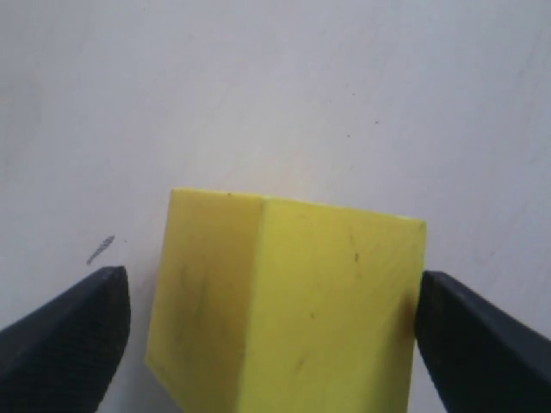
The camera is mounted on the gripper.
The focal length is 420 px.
[request] Which is at less depth: the surface at (145, 372) or the surface at (519, 231)?
[reply] the surface at (145, 372)
[request] How far away from the viewer does the surface at (124, 202) sit? No need to be exact.
[reply] 17 cm
[request] What's the camera's distance to the surface at (417, 138)? No need to be exact.
[reply] 19 cm
[request] When you look at this picture and think about how far things are from the camera, which would you say is nearer, the surface at (522, 127) or the surface at (101, 139)?
[reply] the surface at (101, 139)
[request] Say the depth of the surface at (125, 58). No need to be exact.
[reply] 17 cm
[request] What's the 3D distance the surface at (145, 372) to the surface at (417, 138)? No need to be exact.
[reply] 15 cm
